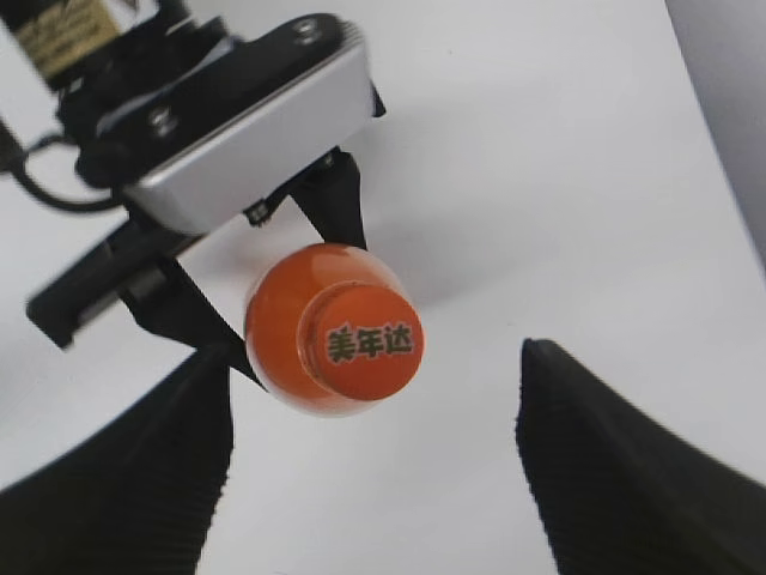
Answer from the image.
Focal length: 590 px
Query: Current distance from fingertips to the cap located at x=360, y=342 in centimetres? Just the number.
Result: 2.8
